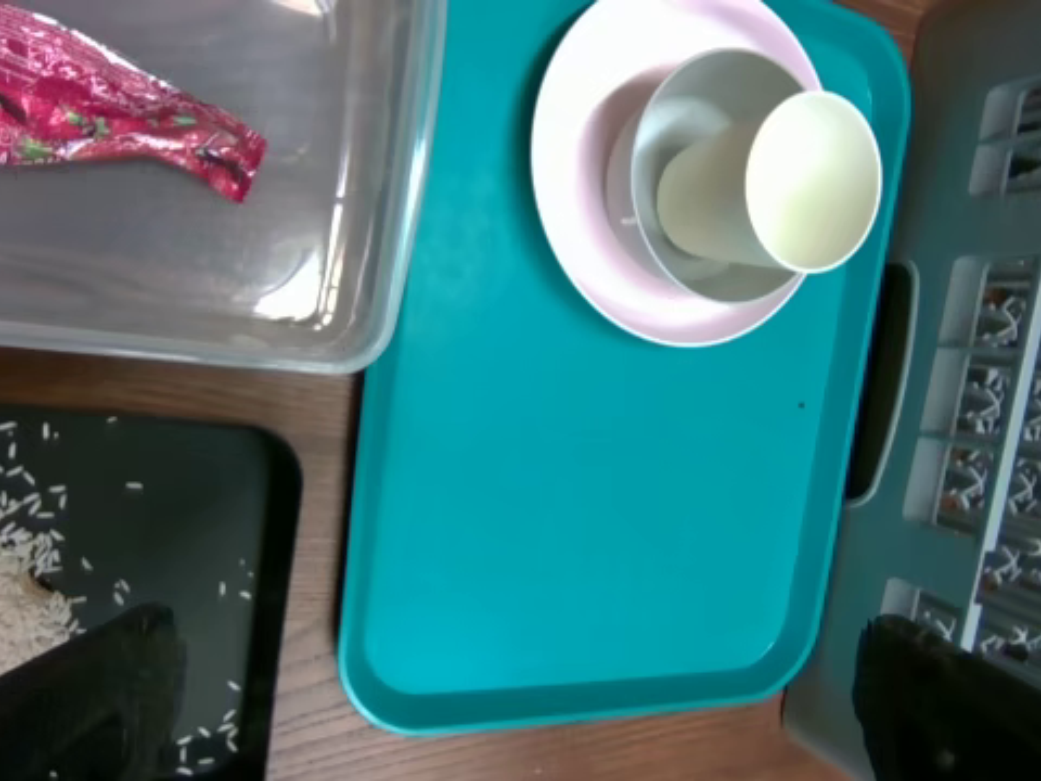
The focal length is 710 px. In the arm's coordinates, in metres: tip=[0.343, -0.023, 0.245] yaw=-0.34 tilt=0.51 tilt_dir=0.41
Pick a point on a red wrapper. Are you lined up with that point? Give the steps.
Red wrapper: at (35, 98)
Where the gripper would land: (312, 404)
Error right in the image ≈ -0.096 m
Error up in the image ≈ 0.117 m
Image right, in the arm's axes = (cos(yaw), sin(yaw)) = (cos(-0.34), sin(-0.34)) = (0.943, -0.333)
Image up, in the arm's axes = (-sin(yaw), cos(yaw)) = (0.333, 0.943)
Move = error right * image right + error up * image up = -0.096 * (0.943, -0.333) + 0.117 * (0.333, 0.943) = (-0.052, 0.142) m
New position = tip + move = (0.343, -0.023) + (-0.052, 0.142) = (0.291, 0.119) m
Length of the move = sqrt((-0.052)^2 + 0.142^2) = 0.151 m
Lined up (within 0.02 m)? 0.151 >= 0.02, so no
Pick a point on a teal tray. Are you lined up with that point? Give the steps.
Teal tray: at (599, 489)
Where the gripper would land: (312, 404)
Error right in the image ≈ 0.152 m
Error up in the image ≈ -0.053 m
Image right, in the arm's axes = (cos(yaw), sin(yaw)) = (cos(-0.34), sin(-0.34)) = (0.943, -0.333)
Image up, in the arm's axes = (-sin(yaw), cos(yaw)) = (0.333, 0.943)
Move = error right * image right + error up * image up = 0.152 * (0.943, -0.333) + (-0.053) * (0.333, 0.943) = (0.126, -0.101) m
New position = tip + move = (0.343, -0.023) + (0.126, -0.101) = (0.469, -0.124) m
Length of the move = sqrt(0.126^2 + (-0.101)^2) = 0.161 m
Lined up (within 0.02 m)? 0.161 >= 0.02, so no
